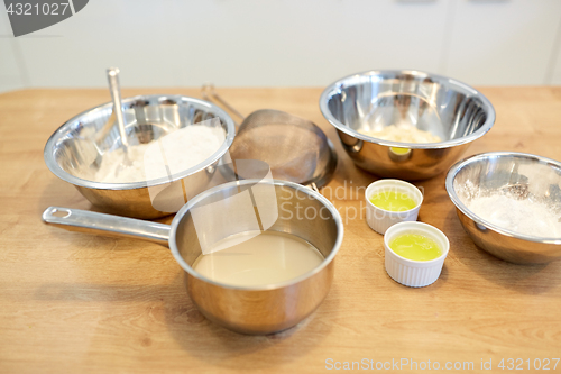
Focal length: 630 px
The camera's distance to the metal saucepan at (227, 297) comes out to 595 millimetres.
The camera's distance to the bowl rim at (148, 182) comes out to 726 millimetres.
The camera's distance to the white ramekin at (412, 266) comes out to 682 millimetres.
